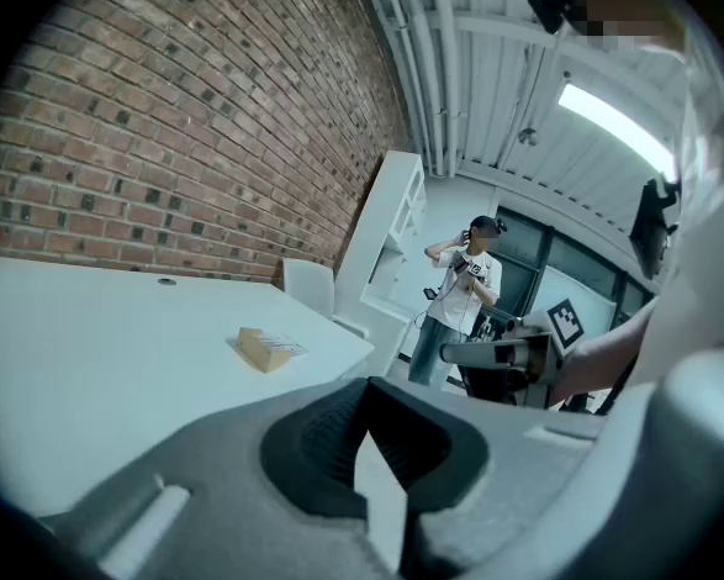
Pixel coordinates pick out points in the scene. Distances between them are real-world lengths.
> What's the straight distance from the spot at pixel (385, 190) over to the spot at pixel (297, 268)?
839 mm
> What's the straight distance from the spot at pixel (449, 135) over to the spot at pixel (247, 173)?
1865 mm
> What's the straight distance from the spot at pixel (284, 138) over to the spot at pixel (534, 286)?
3179 mm
